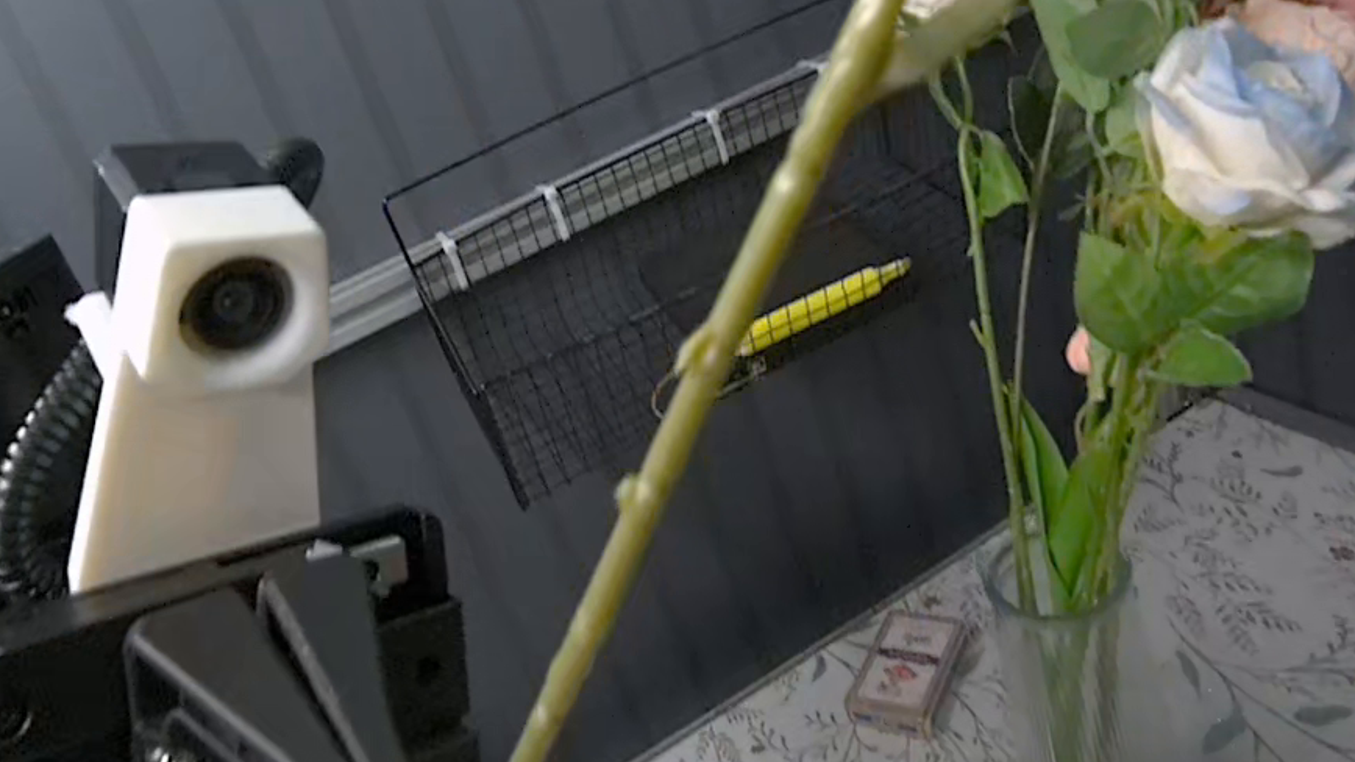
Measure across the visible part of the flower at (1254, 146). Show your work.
Actual size ≈ 5.8 cm
Edge pixels: (1239, 228), (1273, 47)
Size in pixels = √((1273 − 1239)² + (228 − 47)²) = 184 px
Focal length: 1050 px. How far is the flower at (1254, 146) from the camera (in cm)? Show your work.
Distance from the camera = focal length × actual size ÷ size in pixels = 1050 × 5.8 ÷ 184 = 33.1 cm
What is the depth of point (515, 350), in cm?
71.0
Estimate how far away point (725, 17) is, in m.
0.732
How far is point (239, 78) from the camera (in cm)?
63.4
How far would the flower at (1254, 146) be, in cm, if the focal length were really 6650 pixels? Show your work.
Distance from the camera = focal length × actual size ÷ size in pixels = 6650 × 5.8 ÷ 184 = 209.6 cm
